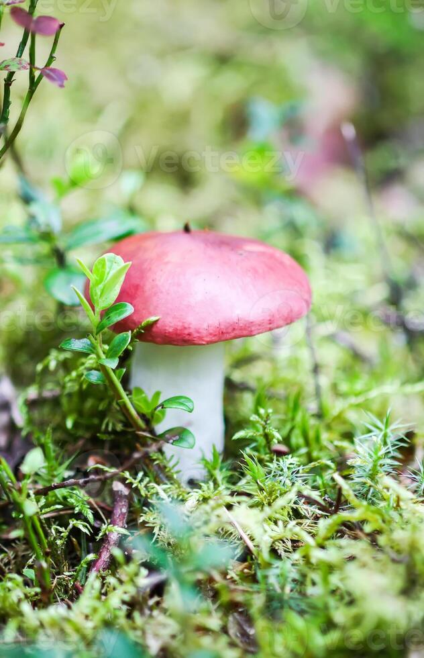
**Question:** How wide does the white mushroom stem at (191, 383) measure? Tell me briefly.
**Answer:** Around 2.9 cm across.

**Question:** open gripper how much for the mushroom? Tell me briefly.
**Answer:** The mushroom: about 5.2 cm.

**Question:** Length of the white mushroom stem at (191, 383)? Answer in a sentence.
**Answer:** My estimate is 4.3 cm.

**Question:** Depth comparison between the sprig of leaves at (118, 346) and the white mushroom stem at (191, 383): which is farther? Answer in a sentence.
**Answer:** The white mushroom stem is deeper.

